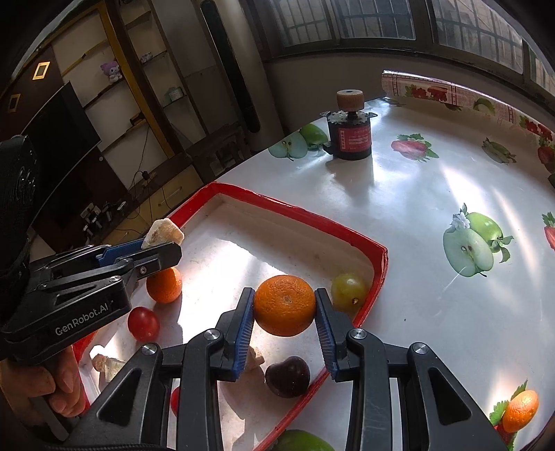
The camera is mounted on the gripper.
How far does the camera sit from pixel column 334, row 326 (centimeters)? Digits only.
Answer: 8.1
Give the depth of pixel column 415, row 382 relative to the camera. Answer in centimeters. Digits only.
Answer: 4.9
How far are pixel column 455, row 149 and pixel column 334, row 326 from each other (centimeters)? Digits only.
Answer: 33.8
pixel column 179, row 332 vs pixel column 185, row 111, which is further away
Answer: pixel column 185, row 111
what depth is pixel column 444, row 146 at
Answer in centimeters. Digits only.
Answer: 23.7
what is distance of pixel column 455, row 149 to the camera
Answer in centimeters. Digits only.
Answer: 22.9
